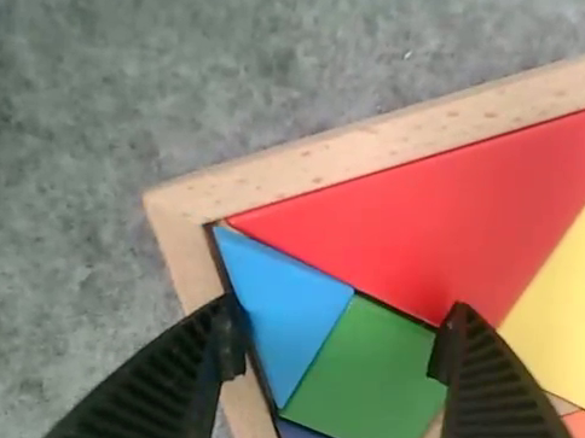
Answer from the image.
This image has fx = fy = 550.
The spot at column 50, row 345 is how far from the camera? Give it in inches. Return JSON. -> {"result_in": 5.2}
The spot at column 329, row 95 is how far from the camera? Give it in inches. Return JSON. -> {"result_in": 5.5}
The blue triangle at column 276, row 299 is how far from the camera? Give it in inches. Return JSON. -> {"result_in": 5.1}
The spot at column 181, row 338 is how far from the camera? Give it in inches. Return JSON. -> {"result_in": 4.2}
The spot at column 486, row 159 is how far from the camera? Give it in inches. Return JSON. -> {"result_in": 5.1}
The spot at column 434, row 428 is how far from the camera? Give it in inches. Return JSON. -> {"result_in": 5.8}
